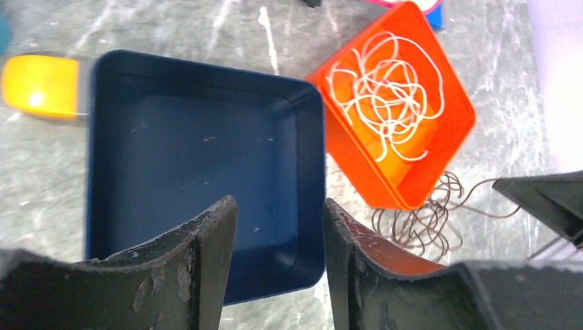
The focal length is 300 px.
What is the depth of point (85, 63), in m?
0.221
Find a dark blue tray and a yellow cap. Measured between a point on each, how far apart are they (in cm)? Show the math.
Dark blue tray: at (207, 130), depth ≈ 27.8 cm
Yellow cap: at (39, 75), depth ≈ 20.4 cm
Gap in the image plane ≈ 10.1 cm
Depth gap = 27.8 - 20.4 = 7.4 cm
Distance = √(gap in the image plane² + depth gap²) = √(10.1² + 7.4²) = 12.5 cm
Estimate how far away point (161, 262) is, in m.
0.068
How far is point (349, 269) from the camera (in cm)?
8.0
